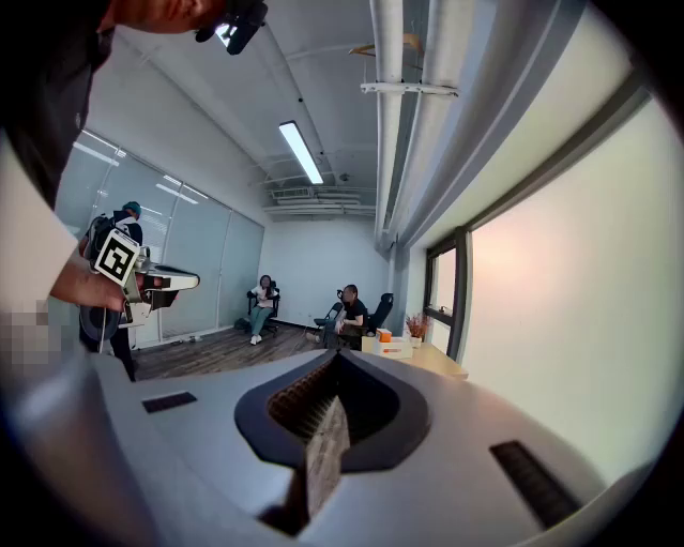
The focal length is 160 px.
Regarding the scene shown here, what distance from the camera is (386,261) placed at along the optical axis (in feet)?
11.26

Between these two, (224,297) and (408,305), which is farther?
(224,297)

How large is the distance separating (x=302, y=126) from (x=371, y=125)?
105.6 cm

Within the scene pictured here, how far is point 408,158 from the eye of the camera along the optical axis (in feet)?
3.03

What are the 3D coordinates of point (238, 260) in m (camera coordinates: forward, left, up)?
(3.078, 2.210, 0.271)

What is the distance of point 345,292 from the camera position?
2343 mm

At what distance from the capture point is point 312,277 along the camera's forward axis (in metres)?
3.66

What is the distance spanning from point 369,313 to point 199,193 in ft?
12.93

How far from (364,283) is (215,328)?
3.19m

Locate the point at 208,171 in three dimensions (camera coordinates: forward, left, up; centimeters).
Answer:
(200.8, 230.3, 175.3)

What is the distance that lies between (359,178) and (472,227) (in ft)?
8.12

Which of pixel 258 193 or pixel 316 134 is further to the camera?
pixel 258 193

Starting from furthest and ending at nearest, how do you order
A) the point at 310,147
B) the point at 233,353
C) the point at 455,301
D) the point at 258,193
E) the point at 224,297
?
the point at 258,193 → the point at 224,297 → the point at 310,147 → the point at 233,353 → the point at 455,301

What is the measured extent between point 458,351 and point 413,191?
1.49 metres

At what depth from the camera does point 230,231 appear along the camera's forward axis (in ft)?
9.14

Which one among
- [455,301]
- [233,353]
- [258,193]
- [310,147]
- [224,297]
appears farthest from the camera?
[258,193]

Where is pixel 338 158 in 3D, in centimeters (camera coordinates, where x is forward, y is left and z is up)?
(247.7, 5.2, 201.2)

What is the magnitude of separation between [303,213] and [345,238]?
112.8cm

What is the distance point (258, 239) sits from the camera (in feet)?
11.84

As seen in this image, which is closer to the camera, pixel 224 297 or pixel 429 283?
pixel 429 283

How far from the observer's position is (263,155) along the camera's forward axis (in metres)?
2.57

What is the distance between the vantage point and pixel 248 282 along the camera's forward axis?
3.45 metres

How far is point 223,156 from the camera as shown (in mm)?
2174
